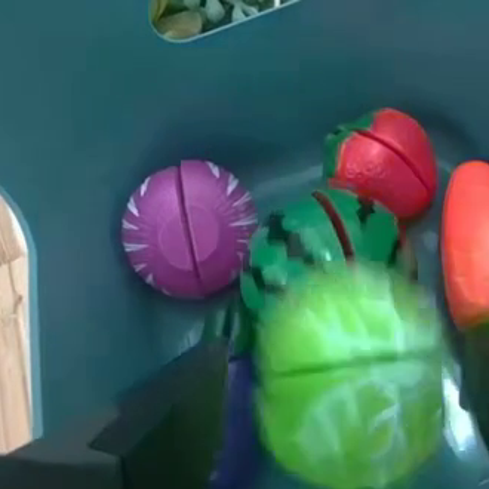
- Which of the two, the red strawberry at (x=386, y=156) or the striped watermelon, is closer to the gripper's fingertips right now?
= striped watermelon
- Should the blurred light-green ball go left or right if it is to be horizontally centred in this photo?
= left
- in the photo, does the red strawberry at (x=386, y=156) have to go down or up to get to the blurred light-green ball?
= down
